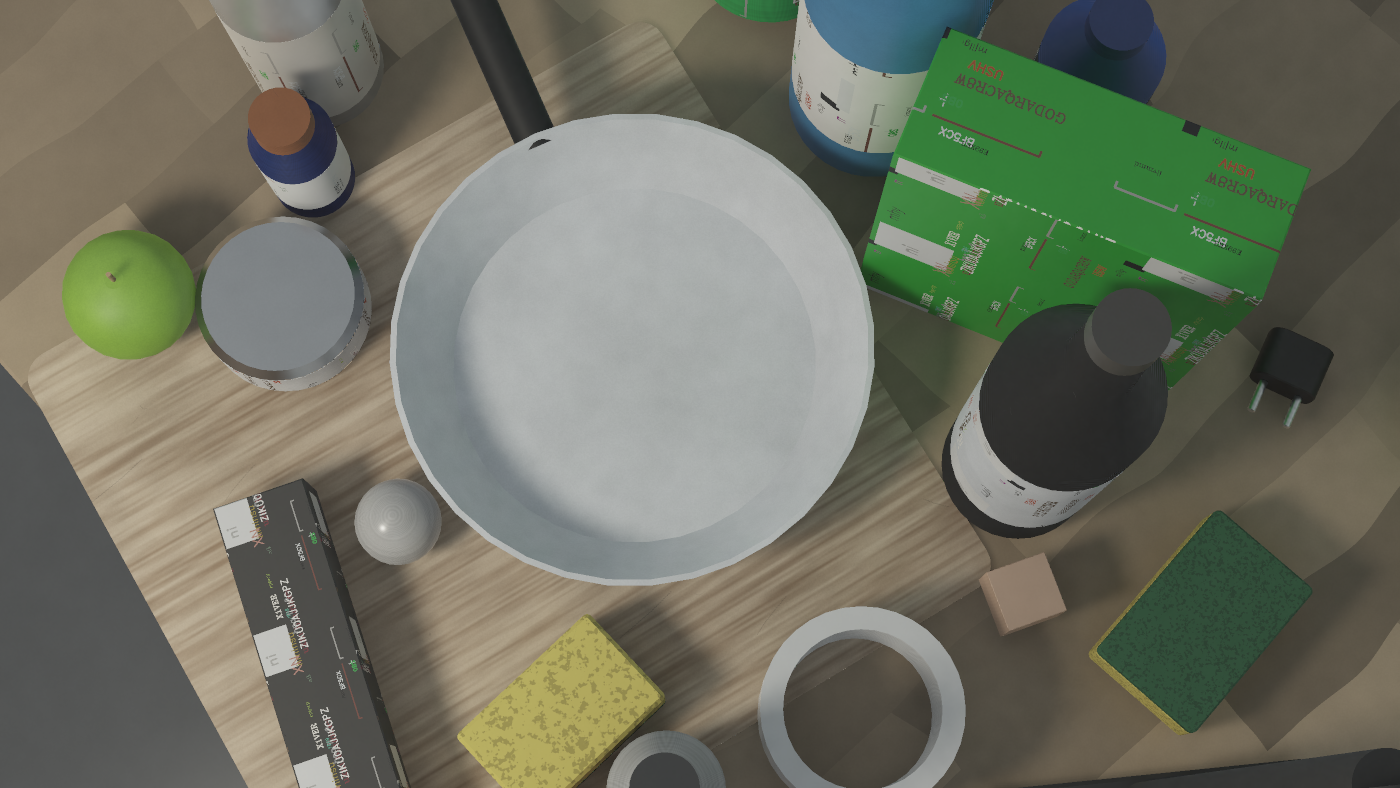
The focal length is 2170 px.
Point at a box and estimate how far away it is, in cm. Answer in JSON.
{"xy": [1071, 204], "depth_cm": 90.9}
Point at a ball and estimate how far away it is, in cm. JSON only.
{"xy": [398, 521], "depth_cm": 105.6}
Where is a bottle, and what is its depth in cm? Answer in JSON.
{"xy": [299, 153], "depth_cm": 105.3}
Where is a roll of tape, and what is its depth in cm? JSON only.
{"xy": [887, 634], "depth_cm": 104.4}
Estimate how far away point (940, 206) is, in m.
0.95
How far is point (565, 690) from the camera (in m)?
1.05
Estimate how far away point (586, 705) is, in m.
1.04
